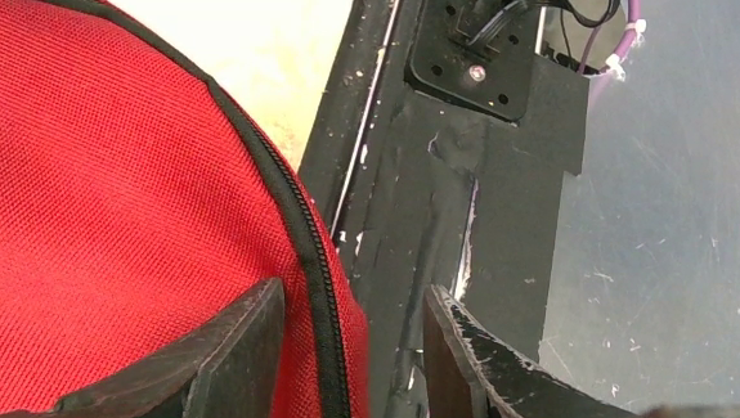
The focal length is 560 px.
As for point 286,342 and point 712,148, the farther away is point 712,148.
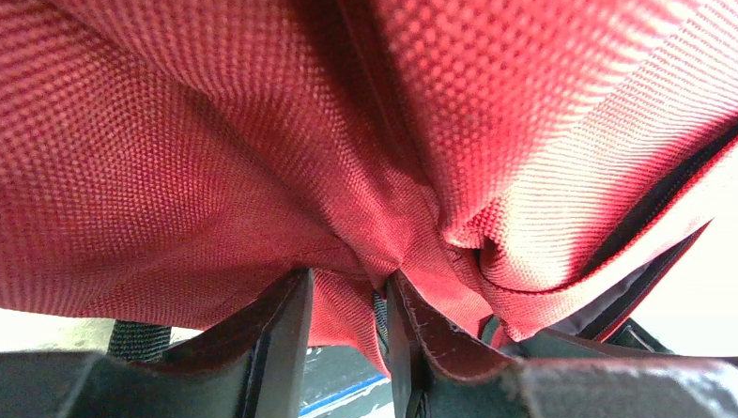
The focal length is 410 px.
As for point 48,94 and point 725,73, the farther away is point 725,73.
